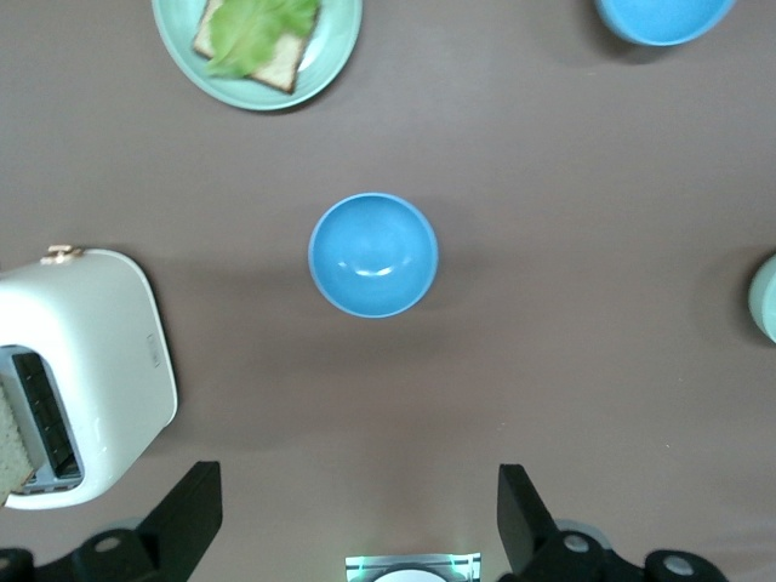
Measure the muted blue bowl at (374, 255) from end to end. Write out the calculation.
Real size ≈ 13.6 cm
Edge pixels: (308, 255), (438, 255)
Size in the image = 438 - 308 = 130 px
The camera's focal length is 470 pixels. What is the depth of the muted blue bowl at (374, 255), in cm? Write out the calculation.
Depth = focal length * real size / size in the image = 470 * 13.6 / 130 = 49.2 cm
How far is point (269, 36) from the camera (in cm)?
45.6
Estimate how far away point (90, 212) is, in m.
0.523
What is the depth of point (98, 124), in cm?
49.7
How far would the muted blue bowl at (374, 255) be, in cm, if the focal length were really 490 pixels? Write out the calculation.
Depth = focal length * real size / size in the image = 490 * 13.6 / 130 = 51.3 cm
